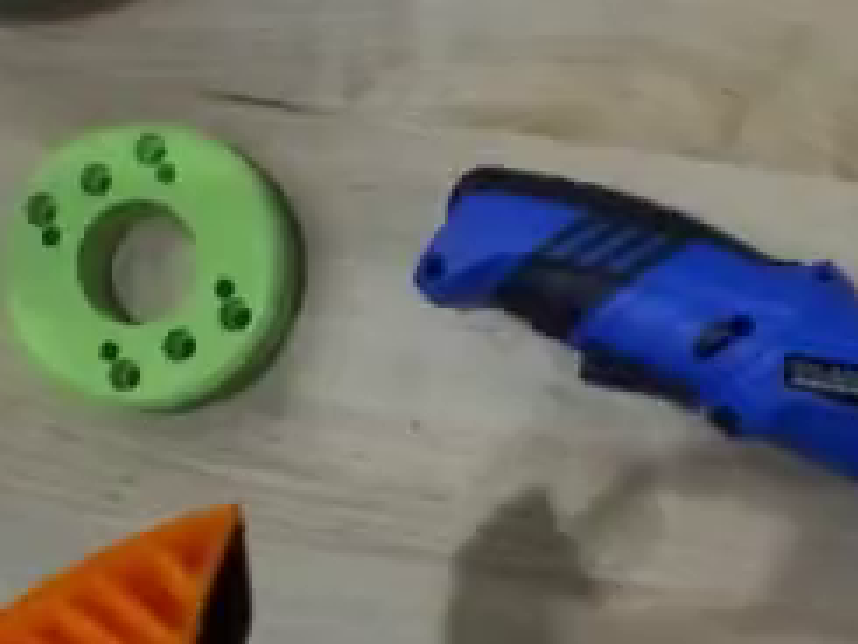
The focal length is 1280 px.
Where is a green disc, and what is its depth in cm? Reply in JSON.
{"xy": [124, 176], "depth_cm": 38.7}
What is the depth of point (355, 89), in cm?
40.2
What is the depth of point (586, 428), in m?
0.392
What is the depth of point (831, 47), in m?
0.389
